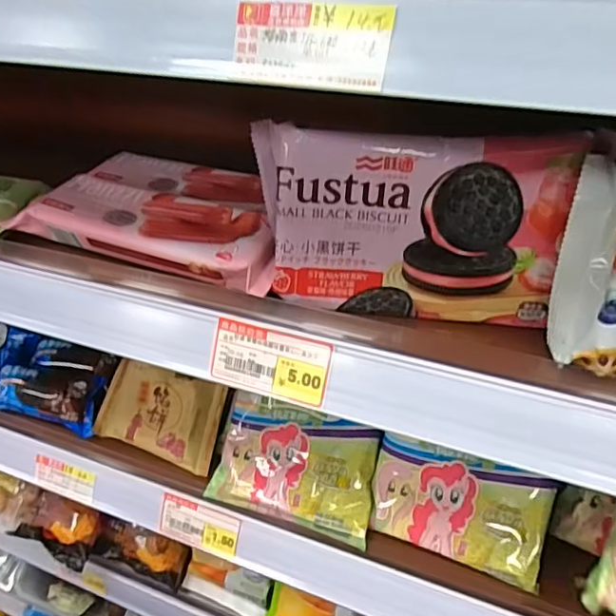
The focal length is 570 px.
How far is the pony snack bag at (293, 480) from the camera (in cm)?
46.6
